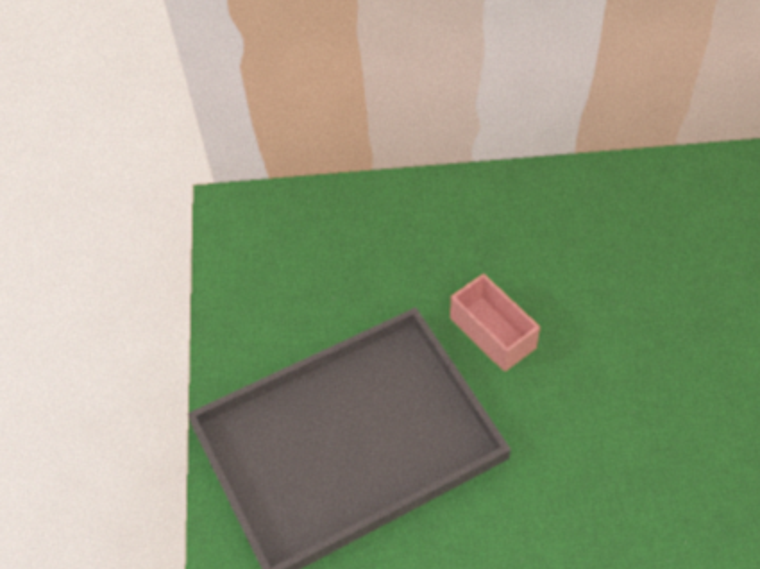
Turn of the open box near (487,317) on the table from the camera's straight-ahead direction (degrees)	35
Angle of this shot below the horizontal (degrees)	55
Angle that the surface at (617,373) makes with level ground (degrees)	0
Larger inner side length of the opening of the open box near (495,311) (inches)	3
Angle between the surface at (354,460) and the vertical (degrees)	90
